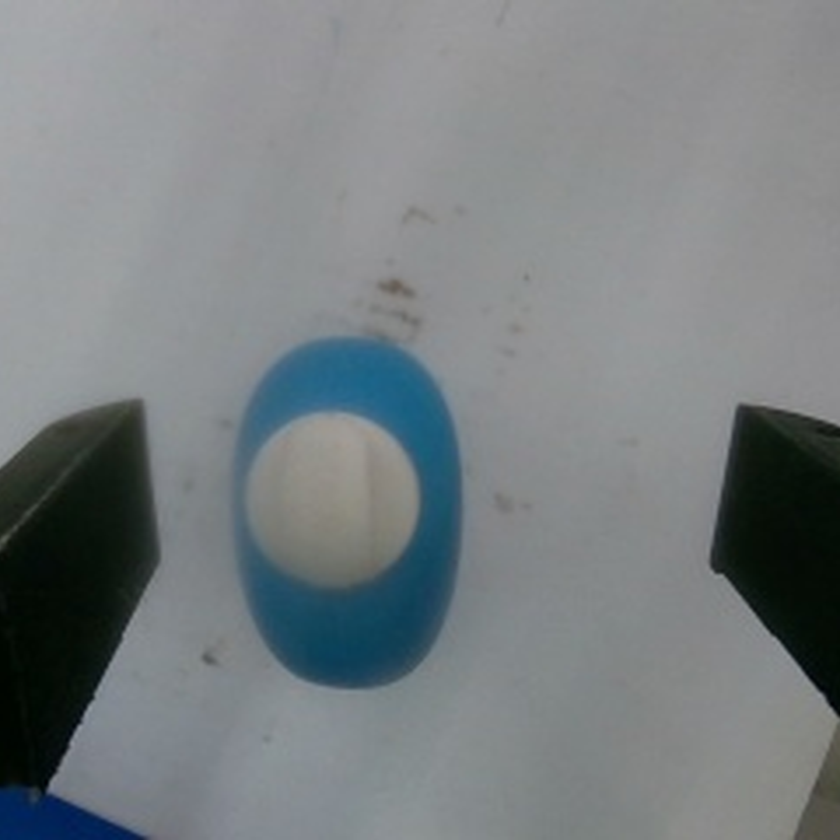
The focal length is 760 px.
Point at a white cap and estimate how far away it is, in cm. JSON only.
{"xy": [334, 502], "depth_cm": 13.4}
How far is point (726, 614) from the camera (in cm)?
31.6
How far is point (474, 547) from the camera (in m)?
0.32
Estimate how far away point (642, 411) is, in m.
0.32
